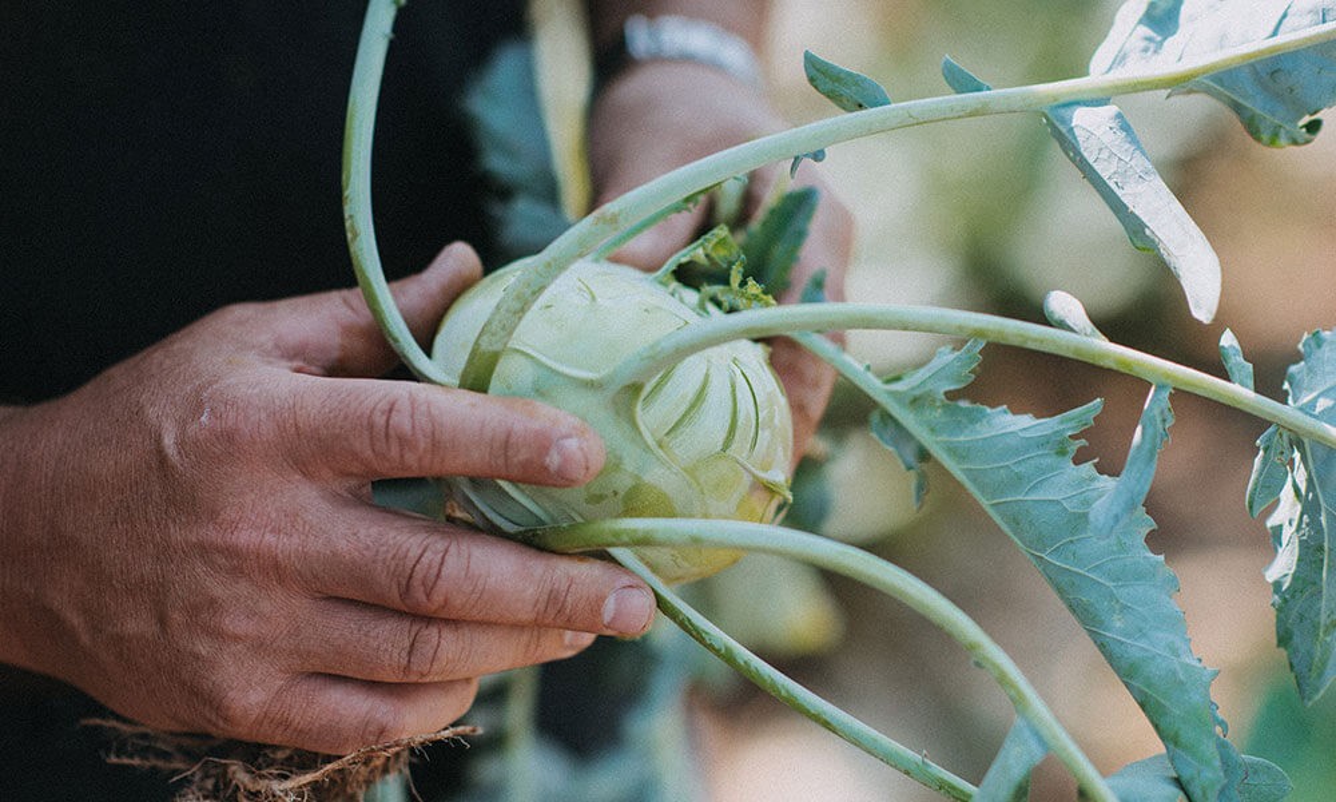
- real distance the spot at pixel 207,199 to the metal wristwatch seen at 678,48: 6.0 inches
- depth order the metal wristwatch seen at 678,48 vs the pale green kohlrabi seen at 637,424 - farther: the metal wristwatch
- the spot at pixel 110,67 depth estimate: 17.4 inches
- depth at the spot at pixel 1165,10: 12.0 inches
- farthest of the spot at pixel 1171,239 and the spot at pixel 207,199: the spot at pixel 207,199
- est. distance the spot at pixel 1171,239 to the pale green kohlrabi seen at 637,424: 4.1 inches
